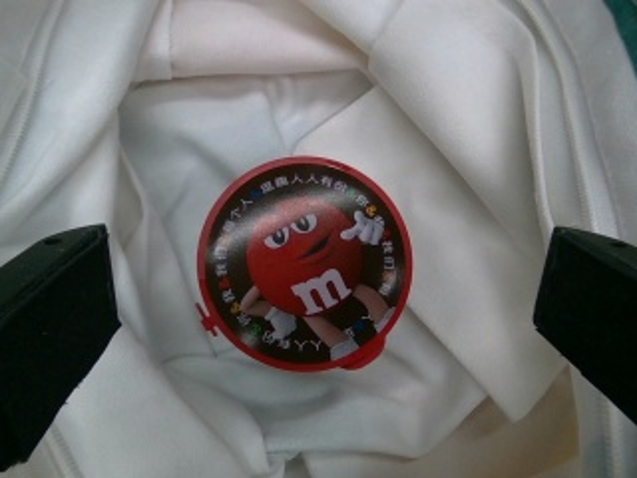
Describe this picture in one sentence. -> A round red-rimmed container with a red M&M's character on its lid lies on folds of white cloth, with two black gripper fingers at the left and right edges.
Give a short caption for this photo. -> Round M&M's container on white fabric
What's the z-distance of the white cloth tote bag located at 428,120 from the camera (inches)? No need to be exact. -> 7 inches
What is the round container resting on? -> White cloth
